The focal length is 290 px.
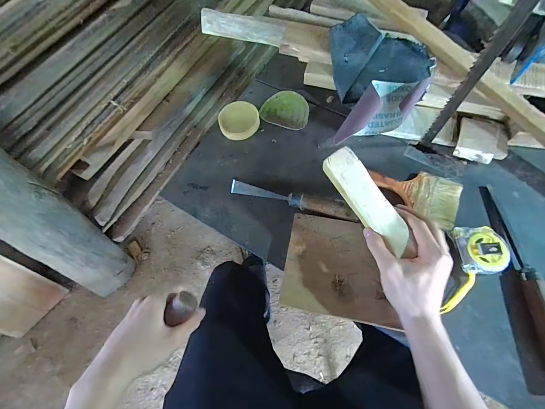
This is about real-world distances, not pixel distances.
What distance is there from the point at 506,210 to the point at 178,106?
1.243m

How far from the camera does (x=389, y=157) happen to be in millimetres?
531

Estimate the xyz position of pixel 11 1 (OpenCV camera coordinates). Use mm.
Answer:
(-851, -660, 936)

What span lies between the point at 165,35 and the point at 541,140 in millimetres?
1325

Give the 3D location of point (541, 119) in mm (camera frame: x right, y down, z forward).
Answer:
(432, -137, 462)

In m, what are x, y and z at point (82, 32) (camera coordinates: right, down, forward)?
(-0.709, -0.644, 1.075)

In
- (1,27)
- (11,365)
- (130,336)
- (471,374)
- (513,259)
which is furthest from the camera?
(11,365)

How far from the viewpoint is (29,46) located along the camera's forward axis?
99.4 centimetres

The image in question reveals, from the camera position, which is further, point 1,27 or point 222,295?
point 1,27

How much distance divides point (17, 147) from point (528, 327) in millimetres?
1429

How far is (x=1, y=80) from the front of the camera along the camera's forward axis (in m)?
0.964

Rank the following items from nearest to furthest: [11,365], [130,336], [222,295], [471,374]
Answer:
[130,336], [471,374], [222,295], [11,365]

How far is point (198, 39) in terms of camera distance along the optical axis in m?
1.300

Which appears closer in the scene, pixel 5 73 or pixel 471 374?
pixel 471 374

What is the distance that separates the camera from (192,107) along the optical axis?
52.38 inches

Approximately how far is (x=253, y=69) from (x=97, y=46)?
0.650 meters

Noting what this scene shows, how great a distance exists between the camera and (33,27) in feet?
3.232

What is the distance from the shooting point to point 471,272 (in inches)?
16.50

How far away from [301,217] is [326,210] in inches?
1.64

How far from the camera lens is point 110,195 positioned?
1186 mm

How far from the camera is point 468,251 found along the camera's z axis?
42.8 cm

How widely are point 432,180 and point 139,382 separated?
1160 mm

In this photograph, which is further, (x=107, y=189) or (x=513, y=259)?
(x=107, y=189)
